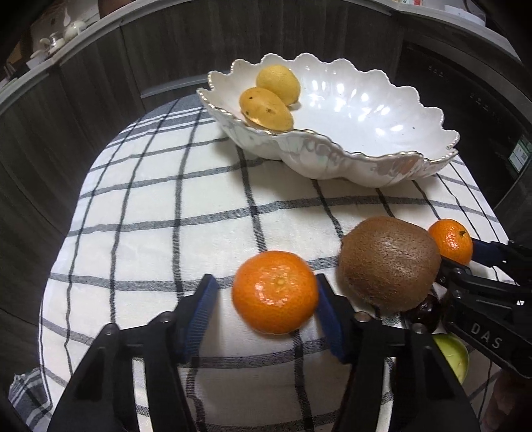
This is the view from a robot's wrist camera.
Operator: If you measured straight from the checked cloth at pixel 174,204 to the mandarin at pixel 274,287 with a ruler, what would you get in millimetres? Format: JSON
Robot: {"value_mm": 118}
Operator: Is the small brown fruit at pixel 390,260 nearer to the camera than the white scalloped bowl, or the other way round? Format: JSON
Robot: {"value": "small brown fruit"}
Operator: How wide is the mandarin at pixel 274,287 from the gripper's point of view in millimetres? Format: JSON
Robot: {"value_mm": 43}
